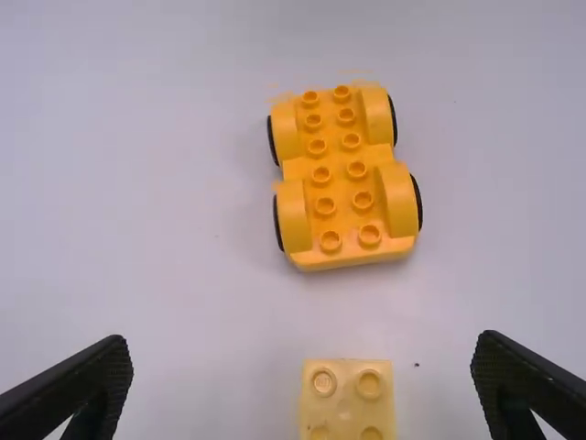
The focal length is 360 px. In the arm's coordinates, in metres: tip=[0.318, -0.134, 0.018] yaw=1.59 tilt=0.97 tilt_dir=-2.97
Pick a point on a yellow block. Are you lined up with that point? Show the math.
Yellow block: at (346, 393)
Where the gripper would land if lowered vertically: (324, 368)
Offset right in the picture ≈ 0.007 m
Offset up in the picture ≈ -0.009 m
Picture right, in the arm's axes = (cos(yaw), sin(yaw)) = (cos(1.59), sin(1.59)) = (-0.019, 1.000)
Picture up, in the arm's axes = (-sin(yaw), cos(yaw)) = (-1.000, -0.019)
Move = offset right × picture right + offset up × picture up = 0.007 × (-0.019, 1.000) + (-0.009) × (-1.000, -0.019) = (0.009, 0.007) m
Goal = tip + move = (0.318, -0.134) + (0.009, 0.007) = (0.327, -0.127) m
Length of the move = √(0.009² + 0.007²) = 0.011 m
Lined up (within 0.02 m)? 0.011 < 0.02, so yes
